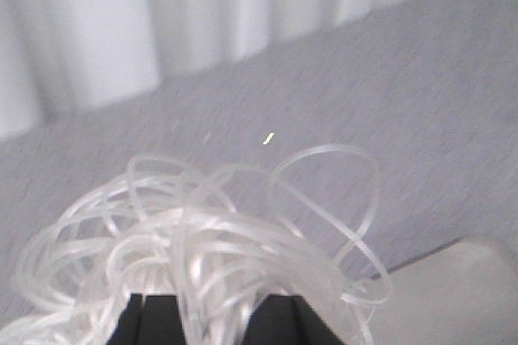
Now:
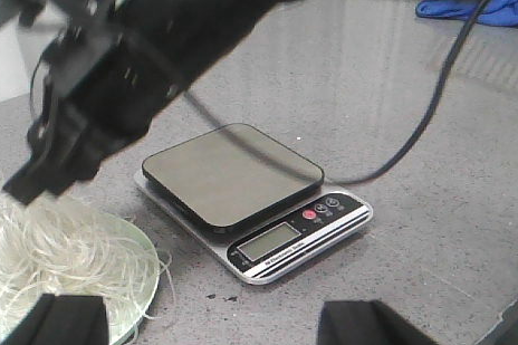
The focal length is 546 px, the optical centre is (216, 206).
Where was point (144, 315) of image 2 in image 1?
out of view
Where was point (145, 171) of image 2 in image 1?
hidden
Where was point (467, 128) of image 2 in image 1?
out of view
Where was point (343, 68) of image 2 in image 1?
out of view
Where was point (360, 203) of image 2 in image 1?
out of view
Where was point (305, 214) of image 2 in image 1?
out of view
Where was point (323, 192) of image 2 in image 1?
out of view
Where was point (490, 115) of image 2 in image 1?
out of view
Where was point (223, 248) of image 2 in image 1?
out of view
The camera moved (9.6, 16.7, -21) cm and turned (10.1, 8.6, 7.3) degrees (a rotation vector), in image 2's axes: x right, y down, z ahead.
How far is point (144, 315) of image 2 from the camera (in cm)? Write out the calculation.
Same point in image 1: out of view, so can't triangulate
Estimated depth ≈ 41.9 cm
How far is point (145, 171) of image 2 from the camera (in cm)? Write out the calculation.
Same point in image 1: hidden, so can't triangulate
Estimated depth ≈ 52.6 cm
